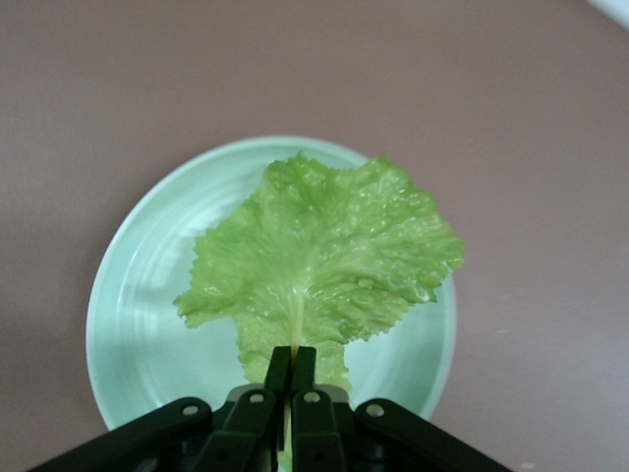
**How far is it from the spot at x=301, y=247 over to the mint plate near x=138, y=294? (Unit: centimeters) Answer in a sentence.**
From the spot at x=301, y=247 to the mint plate near x=138, y=294 it is 8.9 centimeters.

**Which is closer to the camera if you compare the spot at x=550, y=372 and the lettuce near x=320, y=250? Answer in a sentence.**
Between the spot at x=550, y=372 and the lettuce near x=320, y=250, the one more in the foreground is the lettuce near x=320, y=250.

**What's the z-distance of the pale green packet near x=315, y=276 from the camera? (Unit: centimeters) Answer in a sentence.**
I'd need a view that shows the pale green packet, and this one doesn't.

